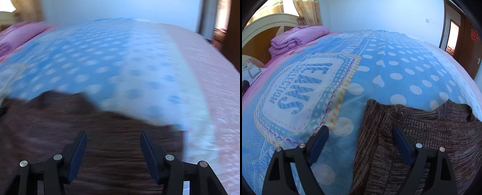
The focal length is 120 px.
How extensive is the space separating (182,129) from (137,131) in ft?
0.290

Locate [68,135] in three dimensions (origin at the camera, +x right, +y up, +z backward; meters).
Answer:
(-0.080, -0.060, -0.174)

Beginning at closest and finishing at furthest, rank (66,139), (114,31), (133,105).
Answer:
(66,139) → (133,105) → (114,31)

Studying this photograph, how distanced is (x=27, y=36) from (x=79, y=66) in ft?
2.901

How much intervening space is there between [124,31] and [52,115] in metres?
0.571

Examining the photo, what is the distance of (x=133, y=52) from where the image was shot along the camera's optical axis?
392 millimetres

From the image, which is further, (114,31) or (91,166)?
(114,31)

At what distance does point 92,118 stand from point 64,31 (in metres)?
0.810

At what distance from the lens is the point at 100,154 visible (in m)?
0.154

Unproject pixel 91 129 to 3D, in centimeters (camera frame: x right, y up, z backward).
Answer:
(-4.4, -4.9, -18.1)

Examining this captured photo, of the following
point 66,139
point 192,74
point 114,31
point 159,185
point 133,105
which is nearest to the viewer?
point 159,185

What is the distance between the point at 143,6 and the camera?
1455mm

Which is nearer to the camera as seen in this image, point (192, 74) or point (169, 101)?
point (169, 101)

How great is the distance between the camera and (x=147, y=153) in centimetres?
8.5

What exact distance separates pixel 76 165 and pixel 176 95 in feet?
0.807

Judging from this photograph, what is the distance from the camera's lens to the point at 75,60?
373mm

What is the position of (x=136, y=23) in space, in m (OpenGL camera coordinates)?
(0.130, 0.551, -0.787)

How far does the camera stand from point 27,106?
0.732ft

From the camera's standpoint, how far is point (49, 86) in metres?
0.283

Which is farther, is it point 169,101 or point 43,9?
point 43,9

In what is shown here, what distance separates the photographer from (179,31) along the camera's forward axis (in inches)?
27.68

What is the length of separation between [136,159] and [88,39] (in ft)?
1.778

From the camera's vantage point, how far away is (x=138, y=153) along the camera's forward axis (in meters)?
0.153
